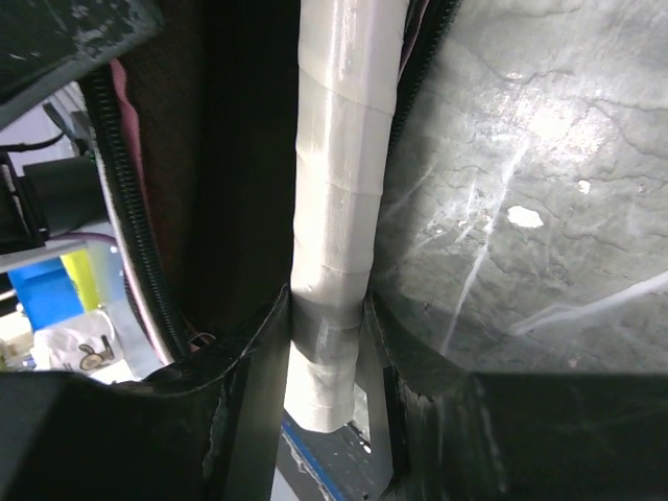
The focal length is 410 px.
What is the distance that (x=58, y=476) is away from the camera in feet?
0.105

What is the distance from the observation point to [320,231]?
0.386ft

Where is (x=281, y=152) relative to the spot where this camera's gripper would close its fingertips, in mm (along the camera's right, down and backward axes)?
(-18, -55, -9)

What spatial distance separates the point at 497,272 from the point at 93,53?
0.349 feet

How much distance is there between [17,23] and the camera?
3.09 inches

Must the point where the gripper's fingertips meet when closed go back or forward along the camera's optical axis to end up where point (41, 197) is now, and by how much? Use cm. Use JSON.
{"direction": "forward", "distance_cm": 17.7}

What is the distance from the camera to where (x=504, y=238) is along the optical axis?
10.4 centimetres

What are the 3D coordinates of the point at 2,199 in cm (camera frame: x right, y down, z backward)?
(-25.2, -3.6, -30.2)

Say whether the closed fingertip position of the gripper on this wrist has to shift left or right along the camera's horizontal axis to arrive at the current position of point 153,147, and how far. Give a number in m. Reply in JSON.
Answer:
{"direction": "left", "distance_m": 0.048}

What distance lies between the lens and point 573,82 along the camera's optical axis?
81mm

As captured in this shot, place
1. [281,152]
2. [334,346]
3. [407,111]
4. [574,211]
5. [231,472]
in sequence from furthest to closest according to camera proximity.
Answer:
[281,152] > [334,346] > [407,111] > [574,211] > [231,472]

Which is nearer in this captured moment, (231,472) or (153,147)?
(231,472)

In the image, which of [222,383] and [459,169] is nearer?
[222,383]

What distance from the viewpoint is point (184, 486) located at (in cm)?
5.5

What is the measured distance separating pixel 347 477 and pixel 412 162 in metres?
0.171

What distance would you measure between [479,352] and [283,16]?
12.4 centimetres

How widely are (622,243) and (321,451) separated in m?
0.194

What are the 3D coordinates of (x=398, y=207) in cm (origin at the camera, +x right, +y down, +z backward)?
(1.8, -1.3, -12.8)

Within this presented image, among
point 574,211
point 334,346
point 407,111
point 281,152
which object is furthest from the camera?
point 281,152

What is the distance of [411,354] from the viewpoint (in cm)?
8.7

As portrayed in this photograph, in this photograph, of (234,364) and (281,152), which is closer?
(234,364)

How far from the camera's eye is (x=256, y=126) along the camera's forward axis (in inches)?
6.37

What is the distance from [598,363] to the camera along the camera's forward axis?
9.5 centimetres

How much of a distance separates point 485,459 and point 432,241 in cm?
9.5

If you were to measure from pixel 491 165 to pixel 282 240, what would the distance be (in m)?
0.101

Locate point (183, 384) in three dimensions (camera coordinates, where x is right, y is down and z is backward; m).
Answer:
(-0.026, 0.022, -0.067)

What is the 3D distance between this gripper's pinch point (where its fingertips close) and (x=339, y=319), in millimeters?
19
